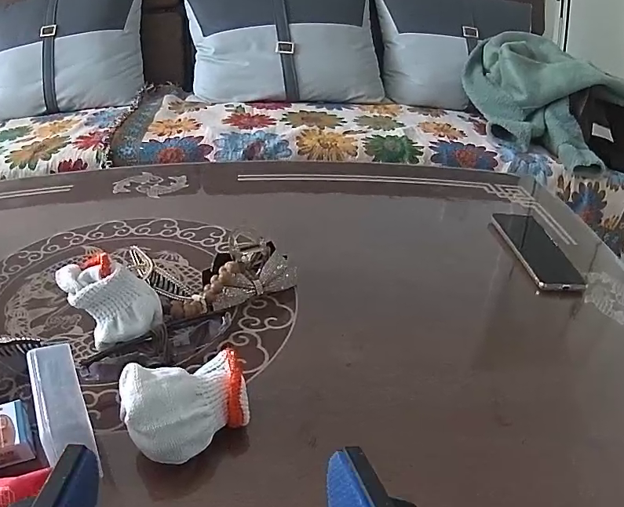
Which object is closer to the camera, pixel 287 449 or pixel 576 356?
pixel 287 449

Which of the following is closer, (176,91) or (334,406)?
(334,406)

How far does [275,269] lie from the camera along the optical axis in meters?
0.453

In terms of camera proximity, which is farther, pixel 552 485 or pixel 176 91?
pixel 176 91

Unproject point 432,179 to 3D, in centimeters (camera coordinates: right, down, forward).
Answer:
(19.4, -12.1, 75.2)

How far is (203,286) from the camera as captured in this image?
1.471 ft

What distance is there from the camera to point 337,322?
1.433 ft

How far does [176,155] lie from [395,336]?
75.3 centimetres

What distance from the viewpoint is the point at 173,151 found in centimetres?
101.7

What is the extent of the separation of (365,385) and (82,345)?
0.806 feet

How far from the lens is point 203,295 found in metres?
0.424

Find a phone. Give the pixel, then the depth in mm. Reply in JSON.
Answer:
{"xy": [539, 253], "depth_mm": 565}

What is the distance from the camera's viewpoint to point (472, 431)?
1.112 feet

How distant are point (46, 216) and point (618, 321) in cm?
73.9

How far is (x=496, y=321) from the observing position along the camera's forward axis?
457 millimetres

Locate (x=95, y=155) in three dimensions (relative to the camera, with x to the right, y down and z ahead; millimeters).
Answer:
(-472, -233, 993)

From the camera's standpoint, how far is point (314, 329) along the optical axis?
42.7 centimetres

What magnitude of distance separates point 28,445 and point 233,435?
0.483ft
